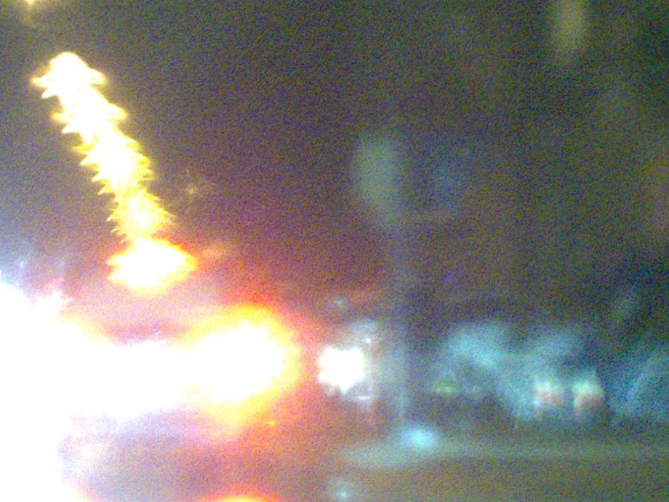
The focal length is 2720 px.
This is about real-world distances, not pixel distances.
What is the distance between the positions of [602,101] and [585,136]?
84 centimetres

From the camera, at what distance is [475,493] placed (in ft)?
68.6

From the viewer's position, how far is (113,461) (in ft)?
76.8

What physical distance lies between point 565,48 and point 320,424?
916 inches

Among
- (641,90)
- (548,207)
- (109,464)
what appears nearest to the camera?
(109,464)

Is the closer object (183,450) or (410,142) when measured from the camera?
(183,450)

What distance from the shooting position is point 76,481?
76.9 ft

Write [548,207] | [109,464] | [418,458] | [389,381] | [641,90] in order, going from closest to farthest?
[109,464] < [418,458] < [389,381] < [641,90] < [548,207]

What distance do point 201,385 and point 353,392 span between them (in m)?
7.68

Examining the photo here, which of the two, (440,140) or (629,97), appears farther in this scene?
(629,97)

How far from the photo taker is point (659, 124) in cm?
4415

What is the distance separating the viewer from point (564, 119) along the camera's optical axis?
173 feet

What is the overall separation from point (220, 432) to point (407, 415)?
721cm

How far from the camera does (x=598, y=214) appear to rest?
2187 inches

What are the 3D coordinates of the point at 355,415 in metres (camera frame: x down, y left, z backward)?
(1.86, -0.24, -30.99)

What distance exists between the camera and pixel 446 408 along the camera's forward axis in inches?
1072

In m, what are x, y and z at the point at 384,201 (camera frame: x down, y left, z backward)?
(-0.47, -0.49, -26.43)

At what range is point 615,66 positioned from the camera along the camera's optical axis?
5245 centimetres

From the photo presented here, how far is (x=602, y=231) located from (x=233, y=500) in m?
31.0

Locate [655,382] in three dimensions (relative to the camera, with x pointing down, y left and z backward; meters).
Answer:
(1.42, -3.46, -29.46)

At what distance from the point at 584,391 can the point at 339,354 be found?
3.40m

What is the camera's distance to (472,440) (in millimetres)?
26802

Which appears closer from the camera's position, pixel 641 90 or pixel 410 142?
pixel 410 142
